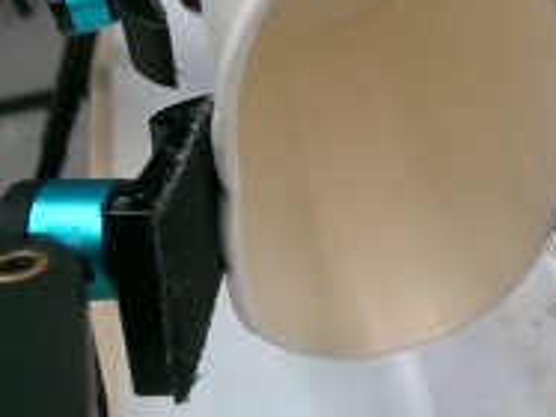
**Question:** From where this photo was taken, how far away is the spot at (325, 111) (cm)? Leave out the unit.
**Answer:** 15.6

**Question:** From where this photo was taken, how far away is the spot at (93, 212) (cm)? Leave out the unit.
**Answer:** 8.4

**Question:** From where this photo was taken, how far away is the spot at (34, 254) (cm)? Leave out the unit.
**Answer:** 7.5

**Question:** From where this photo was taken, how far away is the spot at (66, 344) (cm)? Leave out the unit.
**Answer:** 6.3

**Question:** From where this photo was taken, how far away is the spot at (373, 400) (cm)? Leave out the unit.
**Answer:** 22.4

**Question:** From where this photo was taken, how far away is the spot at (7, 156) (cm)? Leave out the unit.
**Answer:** 163.4

